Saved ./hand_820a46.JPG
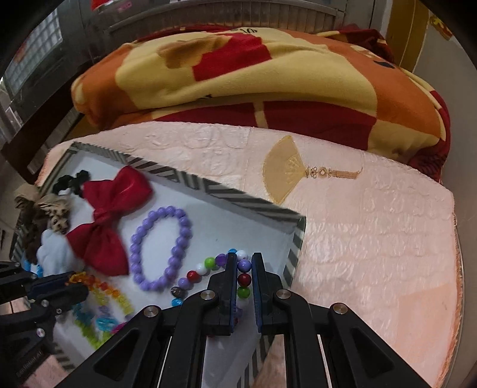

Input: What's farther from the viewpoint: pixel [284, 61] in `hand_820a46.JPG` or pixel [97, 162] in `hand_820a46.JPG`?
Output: pixel [97, 162] in `hand_820a46.JPG`
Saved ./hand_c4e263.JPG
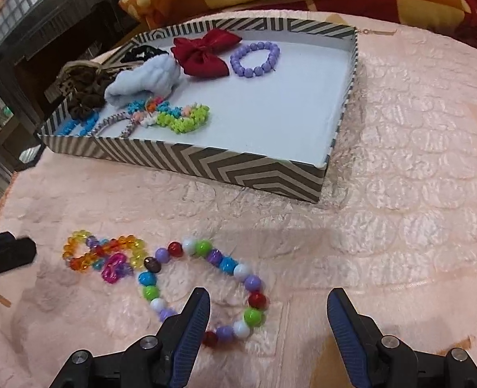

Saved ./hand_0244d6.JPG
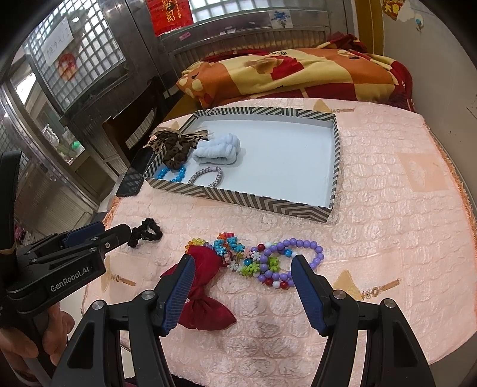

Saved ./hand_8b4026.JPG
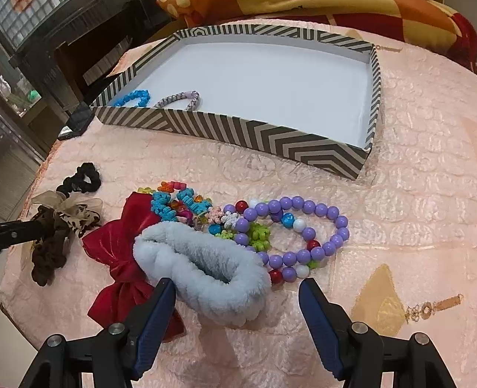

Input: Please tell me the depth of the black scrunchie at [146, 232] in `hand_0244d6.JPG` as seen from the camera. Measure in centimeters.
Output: 26.8
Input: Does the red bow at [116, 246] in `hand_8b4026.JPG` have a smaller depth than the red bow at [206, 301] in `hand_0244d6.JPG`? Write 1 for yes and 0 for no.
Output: 1
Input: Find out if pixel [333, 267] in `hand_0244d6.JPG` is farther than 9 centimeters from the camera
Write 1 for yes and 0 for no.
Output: 1
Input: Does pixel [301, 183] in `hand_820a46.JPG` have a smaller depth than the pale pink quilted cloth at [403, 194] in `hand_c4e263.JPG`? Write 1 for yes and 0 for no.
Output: 0
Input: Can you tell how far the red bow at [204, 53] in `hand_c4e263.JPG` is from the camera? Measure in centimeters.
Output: 25.0
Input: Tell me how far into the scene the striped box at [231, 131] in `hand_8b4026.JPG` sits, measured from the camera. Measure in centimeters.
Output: 18.4
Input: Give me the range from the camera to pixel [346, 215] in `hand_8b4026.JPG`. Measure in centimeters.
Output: 15.3
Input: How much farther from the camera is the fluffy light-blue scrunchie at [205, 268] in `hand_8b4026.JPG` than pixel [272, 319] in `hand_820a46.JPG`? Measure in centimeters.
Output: 4.9
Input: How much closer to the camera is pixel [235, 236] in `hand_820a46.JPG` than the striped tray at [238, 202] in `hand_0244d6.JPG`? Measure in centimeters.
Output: 11.0
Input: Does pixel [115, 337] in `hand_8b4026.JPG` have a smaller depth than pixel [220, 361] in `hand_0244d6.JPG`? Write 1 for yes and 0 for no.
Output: 1
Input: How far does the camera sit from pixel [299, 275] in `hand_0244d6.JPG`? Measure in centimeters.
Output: 10.1
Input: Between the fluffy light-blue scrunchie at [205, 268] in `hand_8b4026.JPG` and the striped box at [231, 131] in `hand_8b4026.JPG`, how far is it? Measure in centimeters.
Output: 11.4
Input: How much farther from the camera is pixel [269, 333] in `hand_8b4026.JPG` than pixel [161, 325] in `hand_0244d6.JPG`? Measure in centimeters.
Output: 6.1
